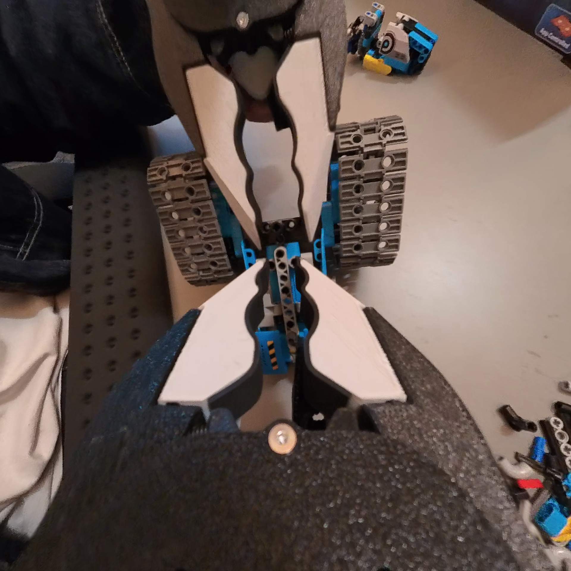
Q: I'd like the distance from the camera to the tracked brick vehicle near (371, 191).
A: About 5.7in.
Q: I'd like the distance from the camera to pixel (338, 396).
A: About 2.6in.
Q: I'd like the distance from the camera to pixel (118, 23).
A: About 7.6in.
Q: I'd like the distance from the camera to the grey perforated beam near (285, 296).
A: About 5.9in.
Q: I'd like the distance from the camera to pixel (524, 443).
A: About 6.7in.
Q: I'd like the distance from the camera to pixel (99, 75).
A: About 8.8in.
